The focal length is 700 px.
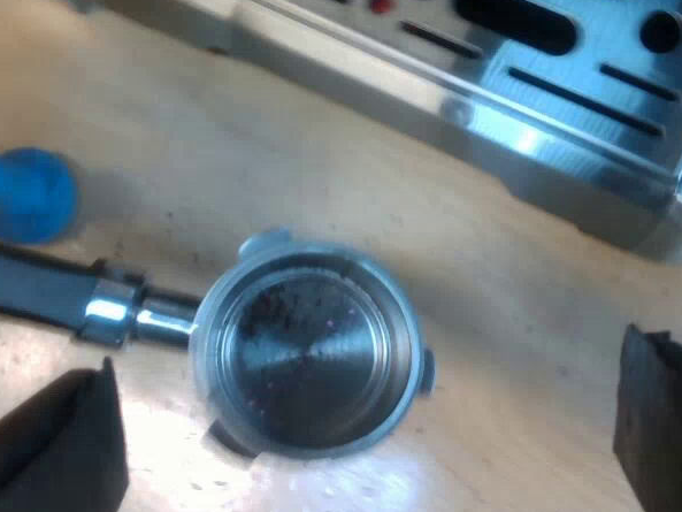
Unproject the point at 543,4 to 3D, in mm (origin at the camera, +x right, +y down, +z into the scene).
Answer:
(83, -103, 289)

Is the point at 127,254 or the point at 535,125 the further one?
the point at 127,254

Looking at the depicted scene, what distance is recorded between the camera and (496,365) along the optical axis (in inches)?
12.75

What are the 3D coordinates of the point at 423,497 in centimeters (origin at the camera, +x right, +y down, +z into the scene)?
(3.8, 11.0, 31.8)

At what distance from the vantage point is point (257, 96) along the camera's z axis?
1.190ft

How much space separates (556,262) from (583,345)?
4.0cm

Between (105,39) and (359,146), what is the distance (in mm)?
150

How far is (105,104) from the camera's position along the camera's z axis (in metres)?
0.374

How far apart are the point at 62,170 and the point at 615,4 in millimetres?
268

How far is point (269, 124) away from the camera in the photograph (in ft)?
1.179

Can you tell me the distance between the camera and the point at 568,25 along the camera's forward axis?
289 mm

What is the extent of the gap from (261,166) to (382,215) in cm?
6.7

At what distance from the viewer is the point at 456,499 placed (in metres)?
0.316

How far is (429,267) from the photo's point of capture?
33.6 centimetres

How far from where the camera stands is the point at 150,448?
1.112 feet

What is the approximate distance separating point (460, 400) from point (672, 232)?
0.384ft

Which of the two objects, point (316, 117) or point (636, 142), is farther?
point (316, 117)

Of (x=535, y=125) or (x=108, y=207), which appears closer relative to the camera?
(x=535, y=125)

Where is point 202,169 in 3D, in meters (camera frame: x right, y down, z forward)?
(-0.070, -0.044, 0.360)

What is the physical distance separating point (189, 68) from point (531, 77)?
17.9cm

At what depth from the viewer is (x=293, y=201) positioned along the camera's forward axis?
0.351 m
